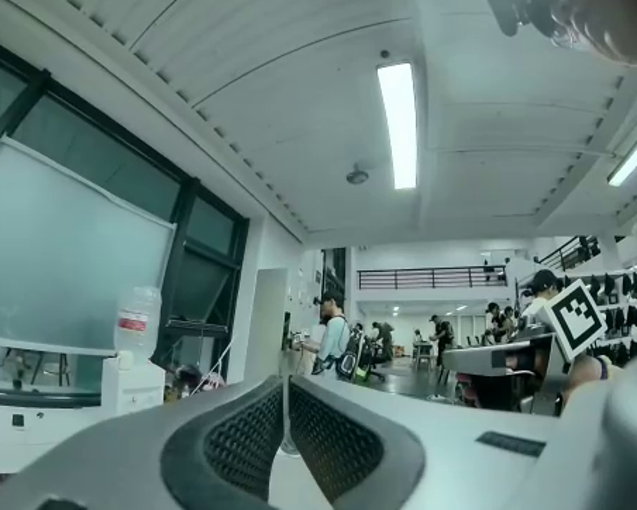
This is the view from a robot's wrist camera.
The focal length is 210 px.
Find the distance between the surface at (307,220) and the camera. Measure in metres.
Maybe 3.31 meters.

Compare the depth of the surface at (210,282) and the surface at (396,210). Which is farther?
Probably the surface at (396,210).

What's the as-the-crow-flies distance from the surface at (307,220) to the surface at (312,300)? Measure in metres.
I'd say 1.27 meters.

